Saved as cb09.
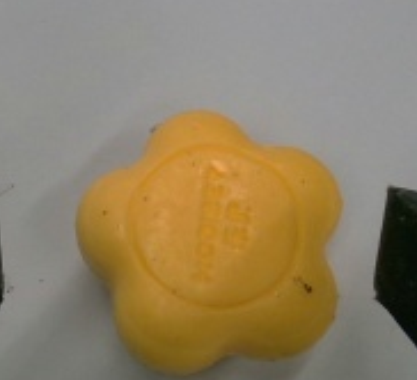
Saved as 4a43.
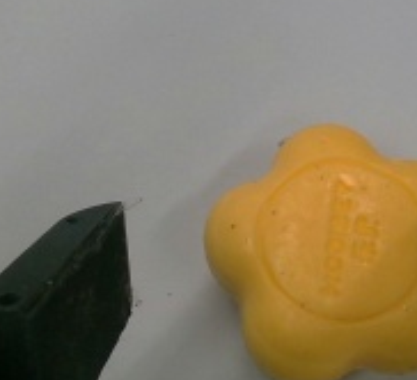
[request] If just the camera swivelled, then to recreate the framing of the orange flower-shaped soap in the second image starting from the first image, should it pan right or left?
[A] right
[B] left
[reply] [B]
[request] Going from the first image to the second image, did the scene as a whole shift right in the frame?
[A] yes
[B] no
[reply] [A]
